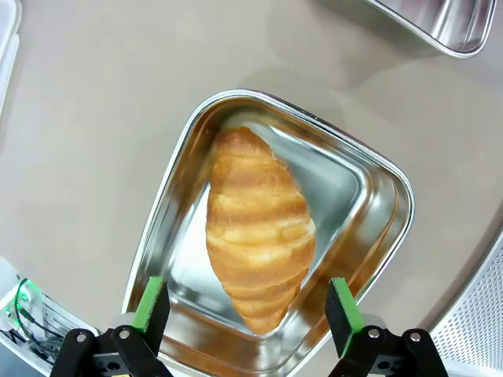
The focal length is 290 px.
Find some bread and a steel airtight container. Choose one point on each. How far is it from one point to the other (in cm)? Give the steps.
Bread: pixel (259, 236), depth ≈ 15.5 cm
Steel airtight container: pixel (169, 197), depth ≈ 15.1 cm
Offset in the image plane ≈ 5.4 cm
Depth offset = 15.5 - 15.1 = 0.4 cm
Total distance = sqrt(offset in the image plane^2 + depth offset^2) = sqrt(5.4^2 + 0.4^2) = 5.4 cm
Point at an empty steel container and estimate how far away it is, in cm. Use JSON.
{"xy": [440, 23], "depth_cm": 13.9}
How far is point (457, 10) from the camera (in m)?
0.13
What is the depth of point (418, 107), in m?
0.17
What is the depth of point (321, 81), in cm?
16.8
